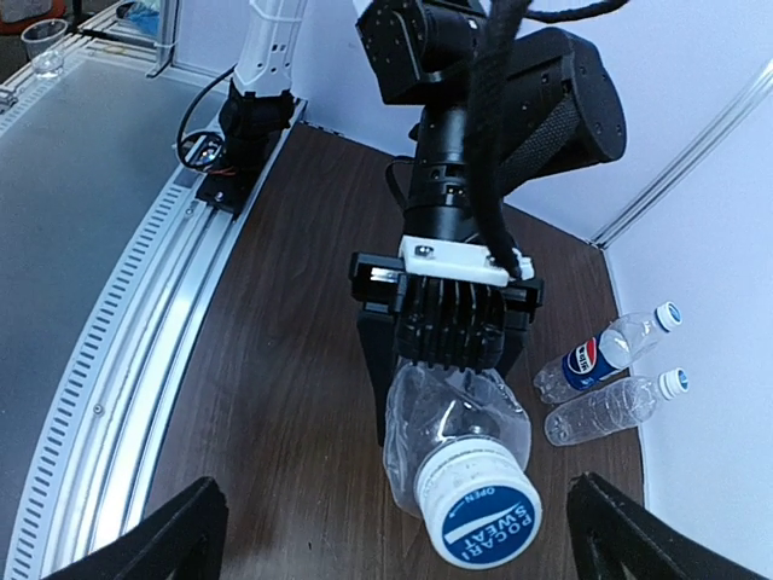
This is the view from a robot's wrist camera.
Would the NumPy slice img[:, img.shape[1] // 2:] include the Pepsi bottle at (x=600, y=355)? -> Yes
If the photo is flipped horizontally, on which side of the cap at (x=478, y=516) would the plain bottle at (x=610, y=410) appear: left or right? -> Left
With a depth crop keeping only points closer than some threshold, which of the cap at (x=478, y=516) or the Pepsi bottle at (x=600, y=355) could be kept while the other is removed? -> The cap
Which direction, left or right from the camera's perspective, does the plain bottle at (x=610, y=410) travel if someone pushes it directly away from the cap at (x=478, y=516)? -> Right
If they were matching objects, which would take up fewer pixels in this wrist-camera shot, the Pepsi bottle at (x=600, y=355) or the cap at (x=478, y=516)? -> The Pepsi bottle
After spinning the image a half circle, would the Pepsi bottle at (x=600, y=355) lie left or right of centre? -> Left
